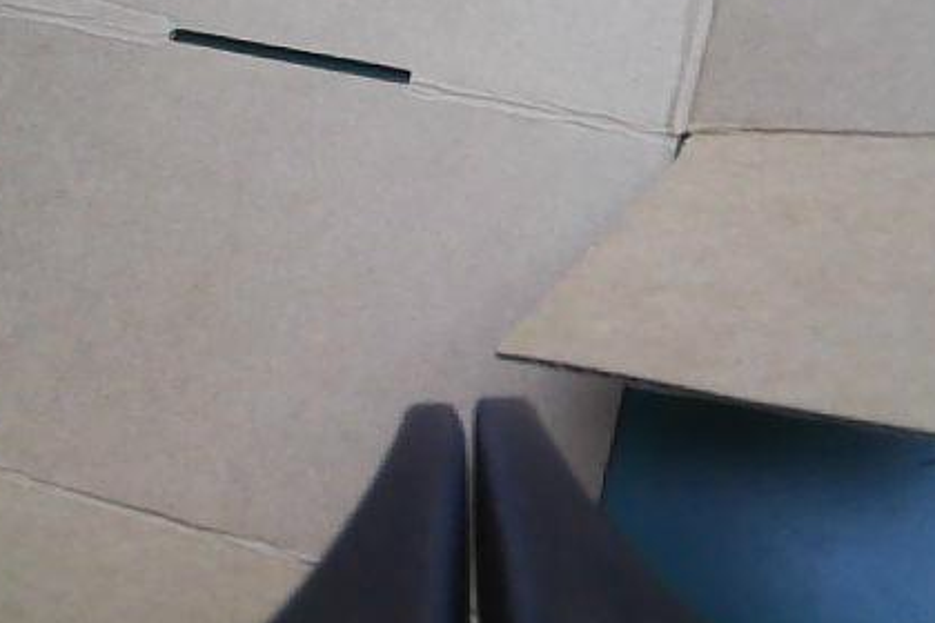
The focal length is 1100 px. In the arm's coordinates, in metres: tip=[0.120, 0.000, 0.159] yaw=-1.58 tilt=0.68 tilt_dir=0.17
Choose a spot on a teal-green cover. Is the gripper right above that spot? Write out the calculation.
Teal-green cover: at (867, 608)
Where the gripper would land: (536, 505)
Error right in the picture ≈ 0.055 m
Error up in the picture ≈ -0.018 m
Picture right, in the arm's axes = (cos(yaw), sin(yaw)) = (cos(-1.58), sin(-1.58)) = (-0.009, -1.000)
Picture up, in the arm's axes = (-sin(yaw), cos(yaw)) = (1.000, -0.009)
Move = error right × picture right + error up × picture up = 0.055 × (-0.009, -1.000) + (-0.018) × (1.000, -0.009) = (-0.018, -0.055) m
Goal = tip + move = (0.120, 0.000) + (-0.018, -0.055) = (0.102, -0.055) m
Distance to move = √((-0.018)² + (-0.055)²) = 0.058 m
Lined up (within 0.02 m)? 0.058 ≥ 0.02, so no
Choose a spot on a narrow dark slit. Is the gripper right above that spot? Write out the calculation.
Narrow dark slit: at (290, 54)
Where the gripper would land: (536, 505)
Error right in the picture ≈ -0.049 m
Error up in the picture ≈ 0.096 m
Picture right, in the arm's axes = (cos(yaw), sin(yaw)) = (cos(-1.58), sin(-1.58)) = (-0.009, -1.000)
Picture up, in the arm's axes = (-sin(yaw), cos(yaw)) = (1.000, -0.009)
Move = error right × picture right + error up × picture up = -0.049 × (-0.009, -1.000) + 0.096 × (1.000, -0.009) = (0.096, 0.048) m
Goal = tip + move = (0.120, 0.000) + (0.096, 0.048) = (0.216, 0.048) m
Distance to move = √(0.096² + 0.048²) = 0.107 m
Lined up (within 0.02 m)? 0.107 ≥ 0.02, so no
